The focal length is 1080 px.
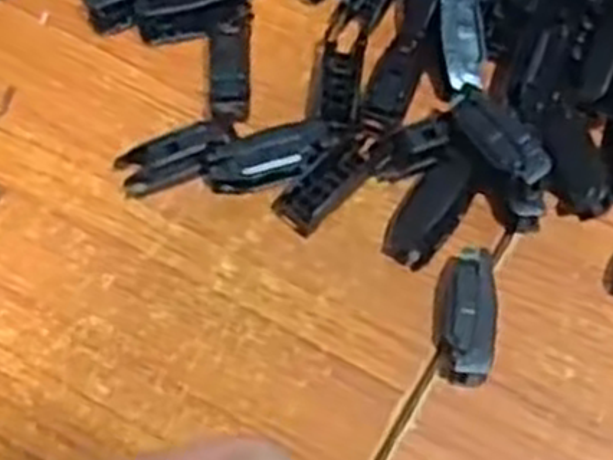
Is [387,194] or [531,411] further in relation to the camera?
[387,194]

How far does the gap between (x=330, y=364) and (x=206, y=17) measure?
0.529 ft

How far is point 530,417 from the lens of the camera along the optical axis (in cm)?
38.6

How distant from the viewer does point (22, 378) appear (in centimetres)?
39.7

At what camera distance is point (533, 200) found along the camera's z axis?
40.6cm

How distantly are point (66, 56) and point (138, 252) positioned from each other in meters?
0.098

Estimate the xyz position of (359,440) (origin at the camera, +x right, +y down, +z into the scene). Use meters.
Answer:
(0.019, 0.075, 0.383)

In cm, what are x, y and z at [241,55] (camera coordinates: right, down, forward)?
(-2.7, -7.3, 45.2)

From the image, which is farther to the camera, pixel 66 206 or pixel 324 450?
pixel 66 206

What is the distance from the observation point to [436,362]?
1.294 feet

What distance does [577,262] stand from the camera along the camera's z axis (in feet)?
1.351

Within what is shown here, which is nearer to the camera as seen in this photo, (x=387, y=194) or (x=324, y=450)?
(x=324, y=450)

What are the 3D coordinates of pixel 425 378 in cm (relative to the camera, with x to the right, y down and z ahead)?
(4.3, 5.4, 39.3)

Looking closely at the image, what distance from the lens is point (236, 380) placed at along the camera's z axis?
394mm

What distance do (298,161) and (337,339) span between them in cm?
7.1

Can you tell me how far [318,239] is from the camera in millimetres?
419

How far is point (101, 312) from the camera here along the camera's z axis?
1.338ft

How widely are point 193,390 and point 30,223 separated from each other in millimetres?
95

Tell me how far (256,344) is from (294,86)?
118 millimetres

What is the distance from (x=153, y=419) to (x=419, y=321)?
10.3 cm

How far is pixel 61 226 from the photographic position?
423 millimetres
